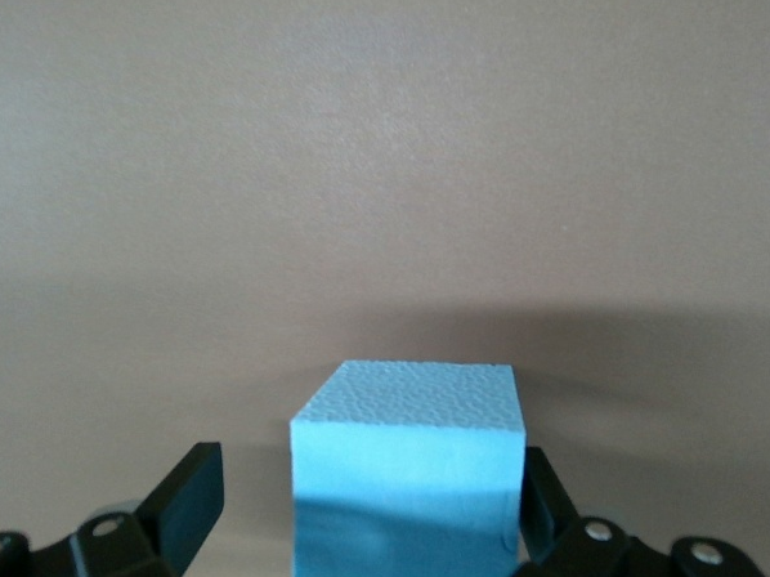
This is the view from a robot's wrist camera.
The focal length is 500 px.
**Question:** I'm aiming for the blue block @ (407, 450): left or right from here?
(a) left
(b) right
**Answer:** (b)

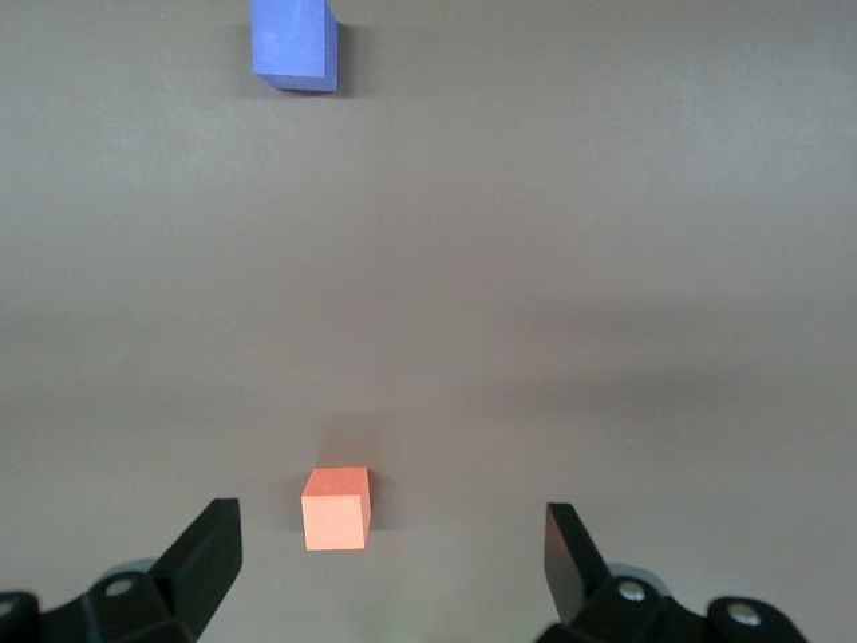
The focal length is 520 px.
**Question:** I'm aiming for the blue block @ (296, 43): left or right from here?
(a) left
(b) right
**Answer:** (a)

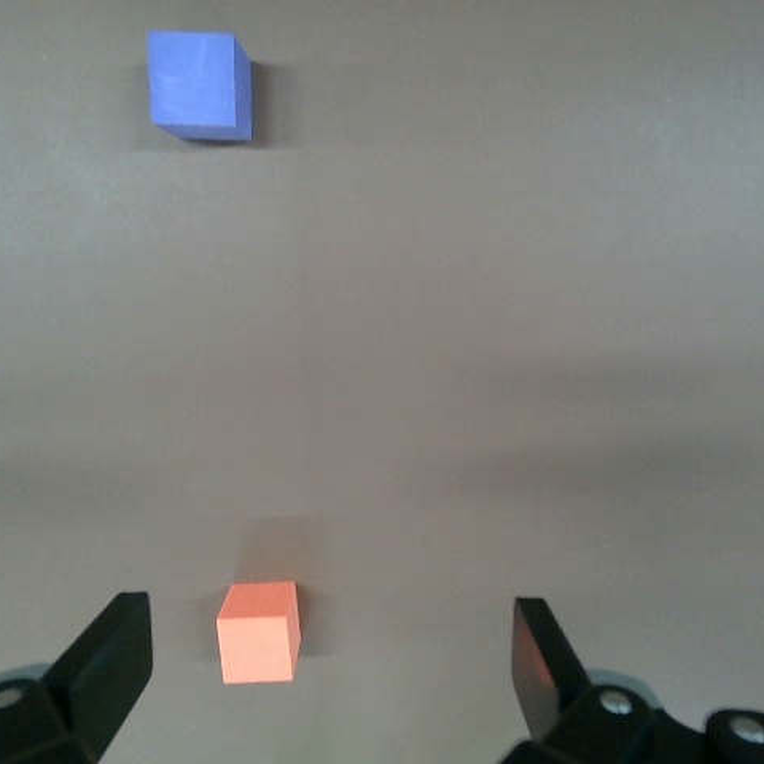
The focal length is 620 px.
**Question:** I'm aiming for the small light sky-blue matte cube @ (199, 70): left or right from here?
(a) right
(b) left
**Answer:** (b)

